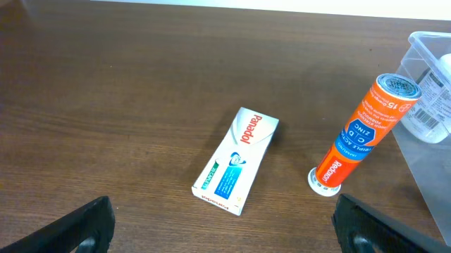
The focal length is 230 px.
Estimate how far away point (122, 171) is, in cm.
25.3
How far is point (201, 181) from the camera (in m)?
0.219
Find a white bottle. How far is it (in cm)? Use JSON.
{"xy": [426, 119], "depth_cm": 25.7}
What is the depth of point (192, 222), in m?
0.220
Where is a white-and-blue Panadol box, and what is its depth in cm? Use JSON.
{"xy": [223, 183], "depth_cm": 21.7}
